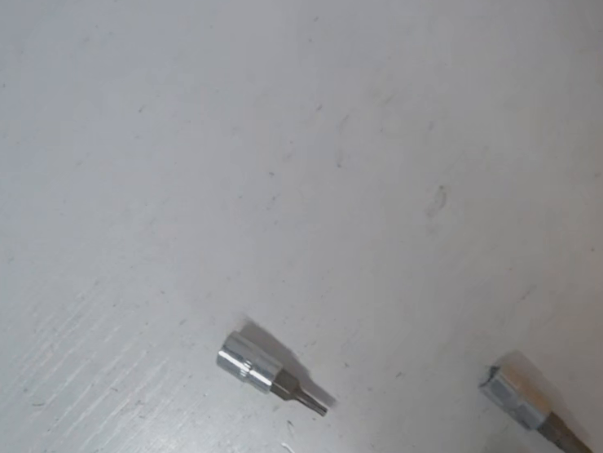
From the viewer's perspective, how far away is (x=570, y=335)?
14.5 cm

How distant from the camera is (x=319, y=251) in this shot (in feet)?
0.50

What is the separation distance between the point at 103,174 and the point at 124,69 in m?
0.03

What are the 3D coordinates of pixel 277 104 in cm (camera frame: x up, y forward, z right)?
(2.9, 15.8, -0.7)

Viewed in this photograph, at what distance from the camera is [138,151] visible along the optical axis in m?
0.16

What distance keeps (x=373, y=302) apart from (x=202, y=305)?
0.05 m

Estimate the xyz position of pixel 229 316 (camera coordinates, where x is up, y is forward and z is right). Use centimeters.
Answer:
(-2.4, 15.3, -2.0)

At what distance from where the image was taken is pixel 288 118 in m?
0.16

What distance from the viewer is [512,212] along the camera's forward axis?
0.491 ft

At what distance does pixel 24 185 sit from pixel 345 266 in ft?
0.32

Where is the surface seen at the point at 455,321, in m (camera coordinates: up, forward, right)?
(-0.025, 0.149, 0.042)

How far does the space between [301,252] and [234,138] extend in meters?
0.04

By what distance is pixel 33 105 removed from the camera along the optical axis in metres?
0.16

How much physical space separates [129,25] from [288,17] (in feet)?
0.15

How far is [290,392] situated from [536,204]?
79 mm

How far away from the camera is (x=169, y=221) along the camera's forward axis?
0.513ft

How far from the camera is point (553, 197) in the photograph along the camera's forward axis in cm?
14.9

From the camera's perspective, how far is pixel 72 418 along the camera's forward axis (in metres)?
0.15
